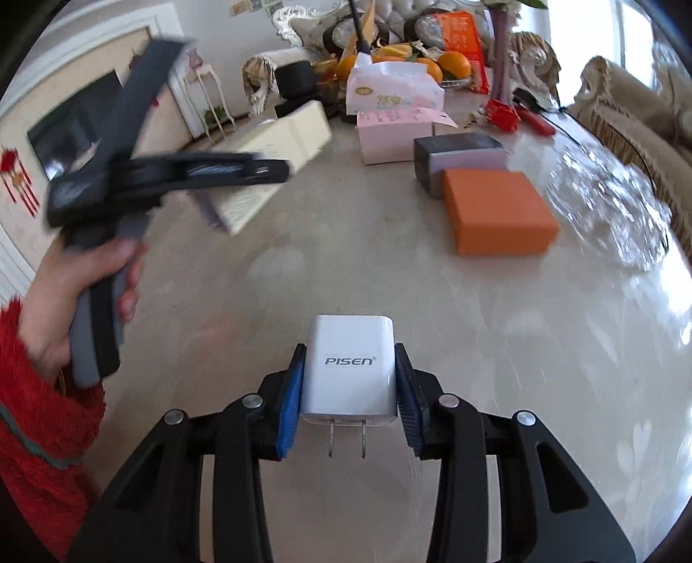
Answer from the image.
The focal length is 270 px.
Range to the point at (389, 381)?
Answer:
9.4 cm
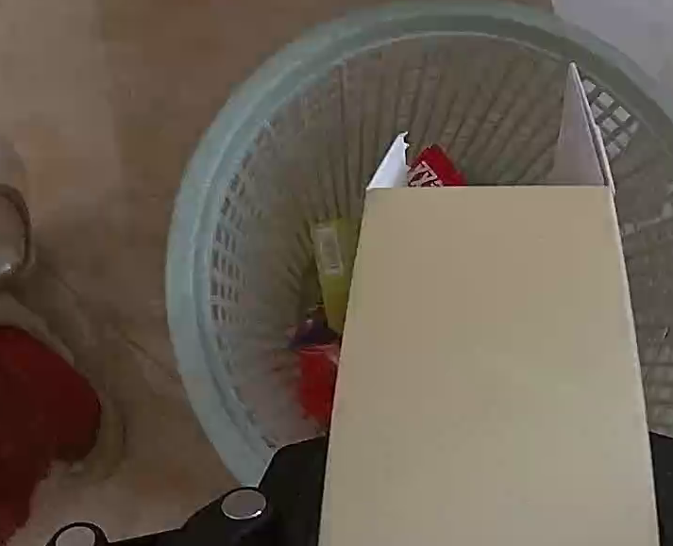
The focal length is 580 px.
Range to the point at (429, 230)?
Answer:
10.1 cm
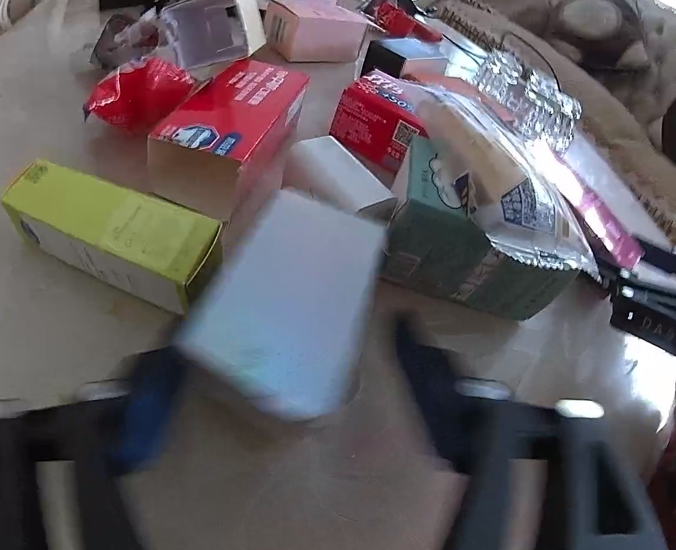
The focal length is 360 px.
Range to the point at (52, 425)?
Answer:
5.5 cm
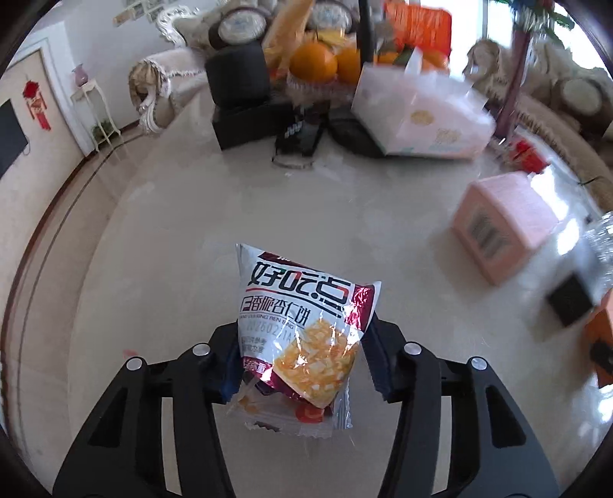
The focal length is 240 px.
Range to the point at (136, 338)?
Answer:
13.5 cm
